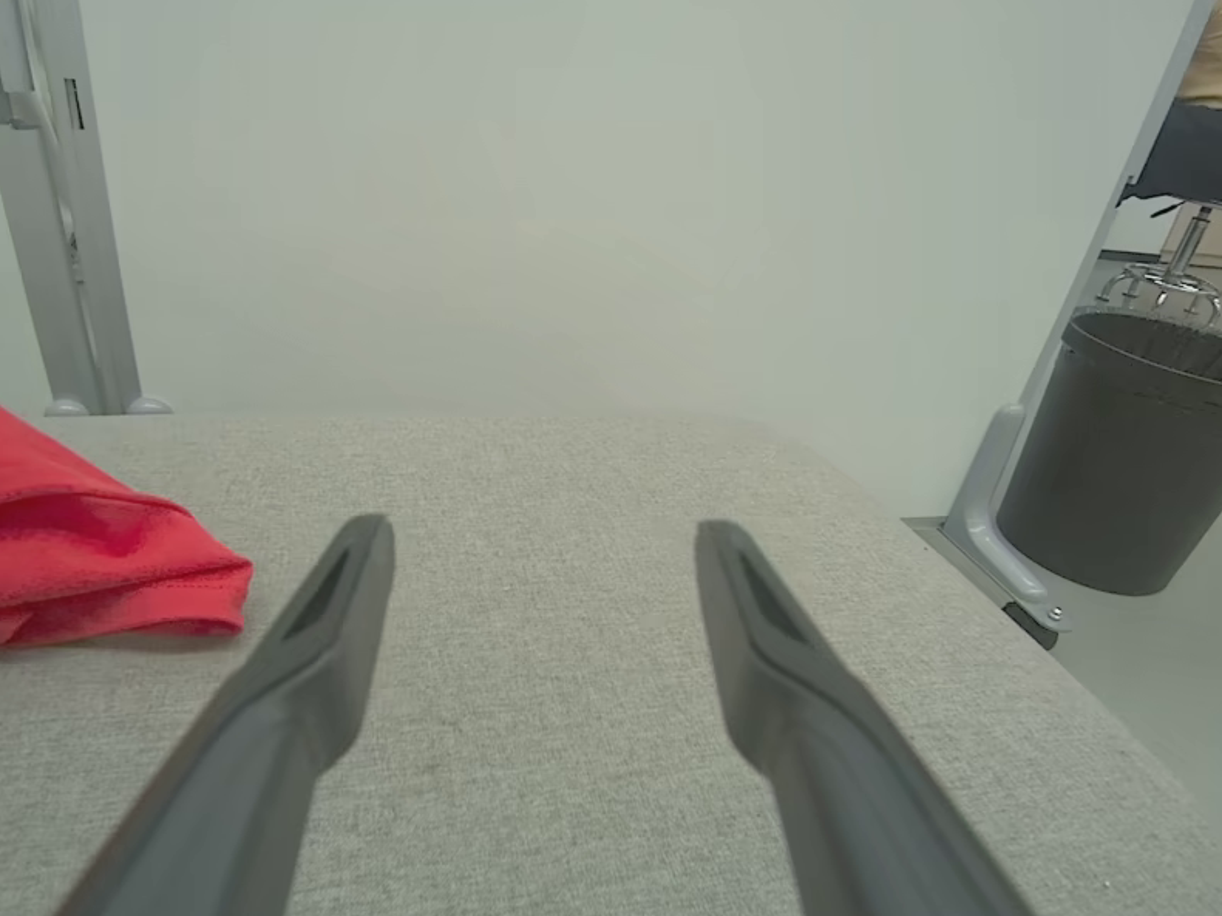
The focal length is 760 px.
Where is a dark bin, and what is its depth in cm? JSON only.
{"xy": [1171, 399], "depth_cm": 86.5}
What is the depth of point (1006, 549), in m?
1.006
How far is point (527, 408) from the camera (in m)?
0.774
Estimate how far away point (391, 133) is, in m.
0.618
